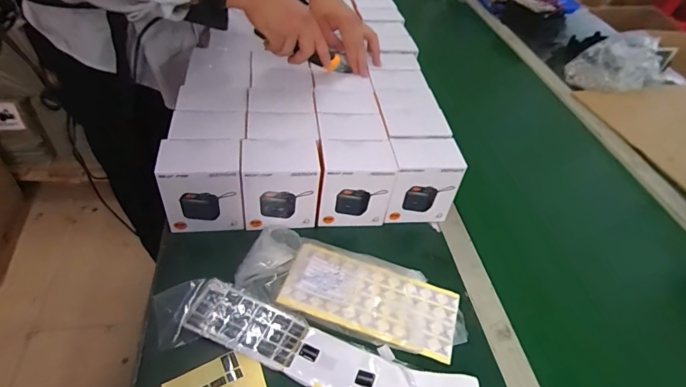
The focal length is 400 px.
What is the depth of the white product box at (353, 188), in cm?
57.2
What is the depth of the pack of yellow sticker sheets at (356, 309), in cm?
49.6
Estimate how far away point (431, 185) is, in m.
0.557
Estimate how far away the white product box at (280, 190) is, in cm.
55.5
